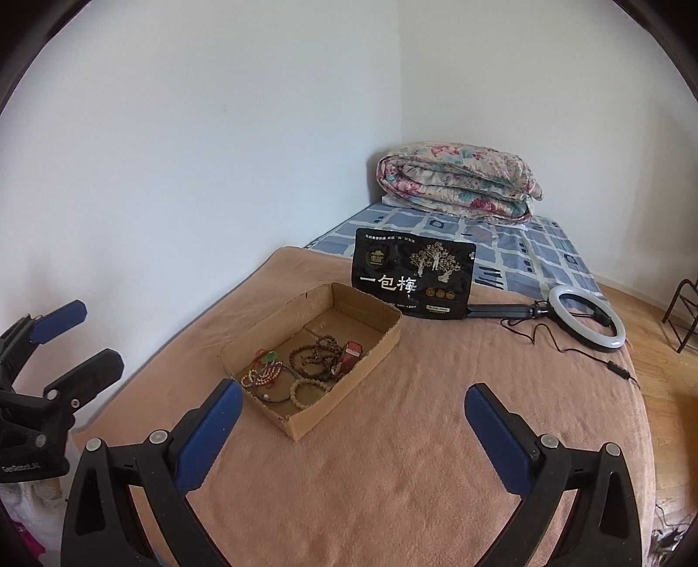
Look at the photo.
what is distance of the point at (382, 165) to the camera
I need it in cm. 105.8 cm.
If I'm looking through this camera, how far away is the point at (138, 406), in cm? 32.8 cm.
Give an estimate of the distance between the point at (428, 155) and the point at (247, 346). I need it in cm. 100.7 cm.
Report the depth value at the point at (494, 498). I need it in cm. 22.2 cm.
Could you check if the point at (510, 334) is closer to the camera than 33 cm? Nope.
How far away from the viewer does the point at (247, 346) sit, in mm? 401 mm.
